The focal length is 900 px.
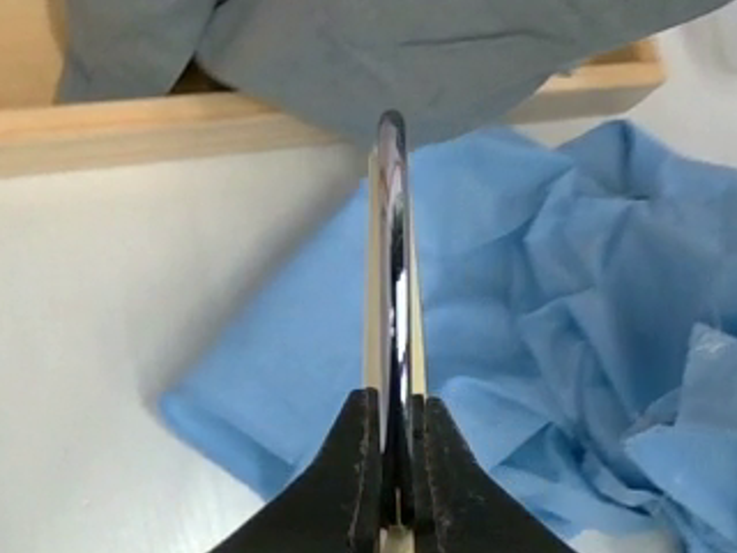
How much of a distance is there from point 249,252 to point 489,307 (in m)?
0.14

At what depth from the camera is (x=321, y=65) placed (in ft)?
1.43

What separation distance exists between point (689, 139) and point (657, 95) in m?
0.04

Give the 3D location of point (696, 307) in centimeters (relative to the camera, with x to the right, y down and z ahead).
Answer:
(17.2, 1.6, 46.0)

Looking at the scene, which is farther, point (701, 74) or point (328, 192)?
point (701, 74)

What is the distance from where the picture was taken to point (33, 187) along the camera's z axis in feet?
1.65

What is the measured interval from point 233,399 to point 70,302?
11.1cm

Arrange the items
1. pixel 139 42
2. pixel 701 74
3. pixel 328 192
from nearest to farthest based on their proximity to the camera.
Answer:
pixel 139 42 → pixel 328 192 → pixel 701 74

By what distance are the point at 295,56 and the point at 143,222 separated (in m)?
0.14

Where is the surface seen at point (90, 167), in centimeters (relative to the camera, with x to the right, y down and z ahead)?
(-15.5, -6.1, 51.4)

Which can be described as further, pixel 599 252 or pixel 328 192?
pixel 328 192

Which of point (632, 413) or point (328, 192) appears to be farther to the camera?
point (328, 192)

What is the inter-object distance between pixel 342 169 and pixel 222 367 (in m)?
0.17

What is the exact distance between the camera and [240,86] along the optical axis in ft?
1.62

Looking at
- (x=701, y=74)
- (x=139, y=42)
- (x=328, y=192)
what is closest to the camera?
(x=139, y=42)

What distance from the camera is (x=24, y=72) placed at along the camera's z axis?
0.52 metres

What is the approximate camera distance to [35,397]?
1.547 feet

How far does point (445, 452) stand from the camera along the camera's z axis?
11.5cm

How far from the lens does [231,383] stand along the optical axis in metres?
0.46

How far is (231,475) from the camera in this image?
48.6cm

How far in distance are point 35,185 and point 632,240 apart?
0.34 meters

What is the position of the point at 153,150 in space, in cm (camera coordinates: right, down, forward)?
(-12.0, -7.0, 51.4)

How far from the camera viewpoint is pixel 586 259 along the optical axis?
19.74 inches
